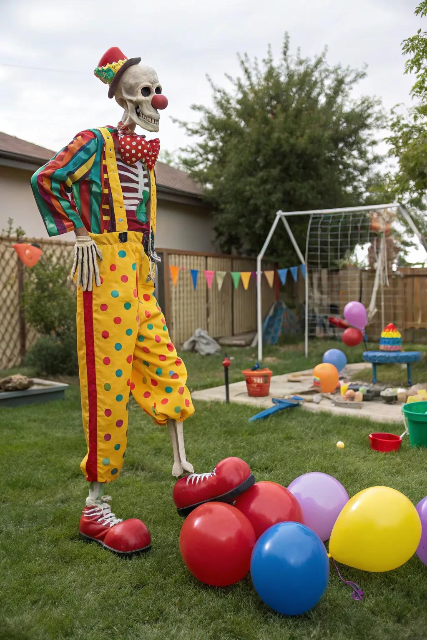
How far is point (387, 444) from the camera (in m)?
3.86
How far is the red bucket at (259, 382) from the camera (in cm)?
573.0
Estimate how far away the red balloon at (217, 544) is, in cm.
211.5
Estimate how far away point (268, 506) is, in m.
2.30
